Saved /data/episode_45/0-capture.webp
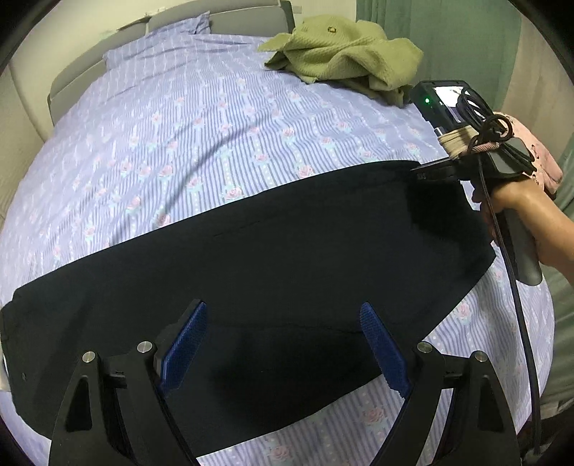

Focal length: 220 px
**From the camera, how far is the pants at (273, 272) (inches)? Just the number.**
8.5

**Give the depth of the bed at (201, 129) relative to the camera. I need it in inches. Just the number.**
13.5

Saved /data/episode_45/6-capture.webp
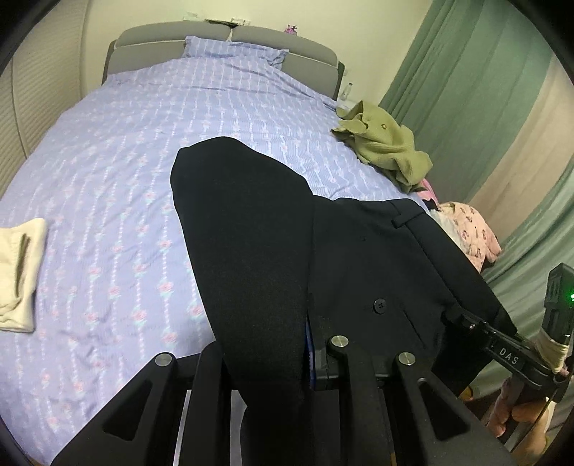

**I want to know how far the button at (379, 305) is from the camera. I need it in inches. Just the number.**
7.0

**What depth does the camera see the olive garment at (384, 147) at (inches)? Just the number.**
30.7

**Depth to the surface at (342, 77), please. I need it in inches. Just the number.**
56.8

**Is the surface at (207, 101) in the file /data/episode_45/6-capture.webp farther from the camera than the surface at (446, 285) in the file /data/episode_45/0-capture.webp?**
Yes

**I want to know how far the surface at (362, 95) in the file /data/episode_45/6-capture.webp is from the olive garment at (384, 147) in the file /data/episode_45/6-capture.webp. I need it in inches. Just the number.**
59.9

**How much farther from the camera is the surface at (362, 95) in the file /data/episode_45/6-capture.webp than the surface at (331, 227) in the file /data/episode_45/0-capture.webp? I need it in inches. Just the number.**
60.0

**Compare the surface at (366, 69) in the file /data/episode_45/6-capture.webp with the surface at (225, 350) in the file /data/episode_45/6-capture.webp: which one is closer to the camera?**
surface at (225, 350) in the file /data/episode_45/6-capture.webp

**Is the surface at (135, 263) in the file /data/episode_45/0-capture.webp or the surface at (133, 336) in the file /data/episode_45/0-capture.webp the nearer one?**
surface at (133, 336) in the file /data/episode_45/0-capture.webp

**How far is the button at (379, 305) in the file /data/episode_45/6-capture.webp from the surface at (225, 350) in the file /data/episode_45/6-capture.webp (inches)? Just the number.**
5.9

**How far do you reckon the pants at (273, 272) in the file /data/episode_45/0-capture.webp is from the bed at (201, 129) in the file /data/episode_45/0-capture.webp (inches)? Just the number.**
11.8

